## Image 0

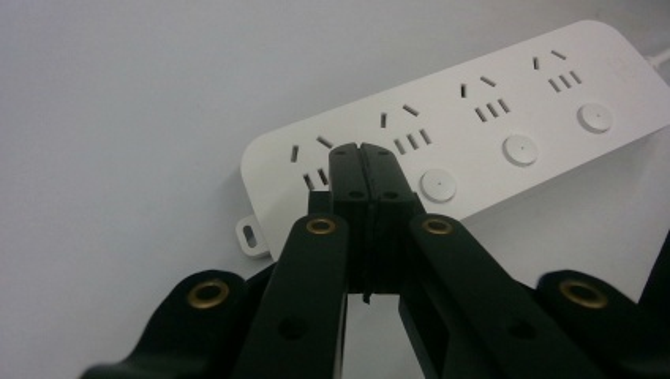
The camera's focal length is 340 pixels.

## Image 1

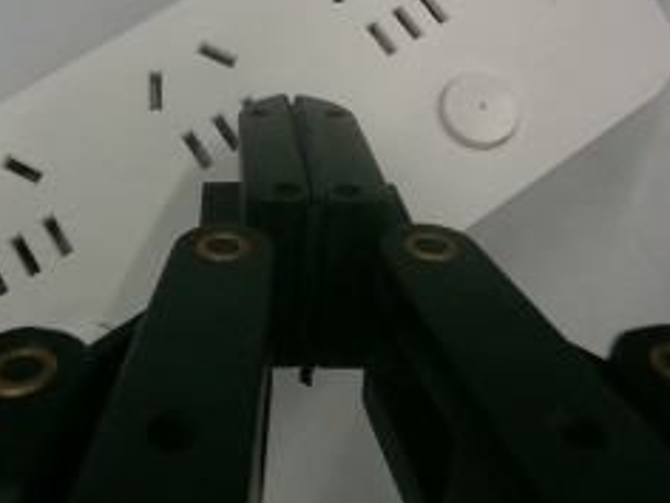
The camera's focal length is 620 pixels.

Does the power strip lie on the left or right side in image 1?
Left
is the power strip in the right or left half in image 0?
Right
